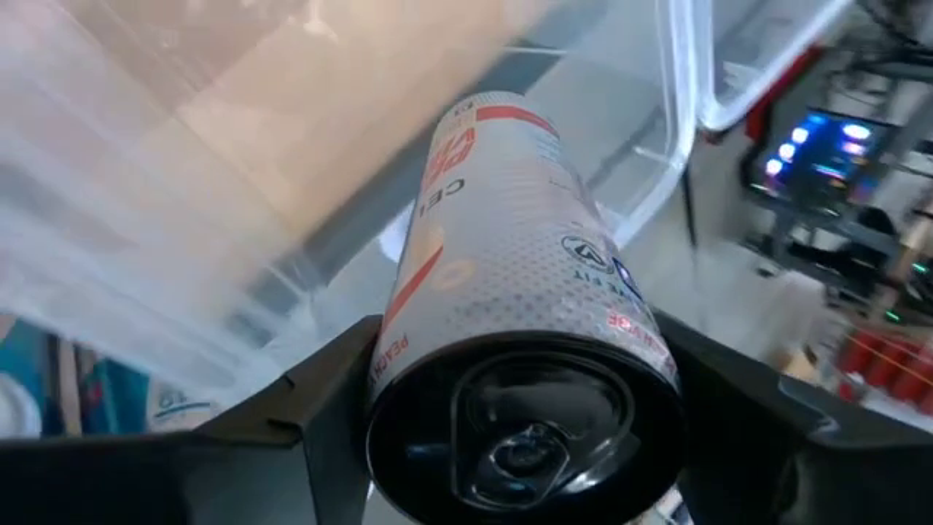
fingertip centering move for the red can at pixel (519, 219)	Right by 0.1 in; up by 1.1 in.
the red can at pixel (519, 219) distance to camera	4.0 in.
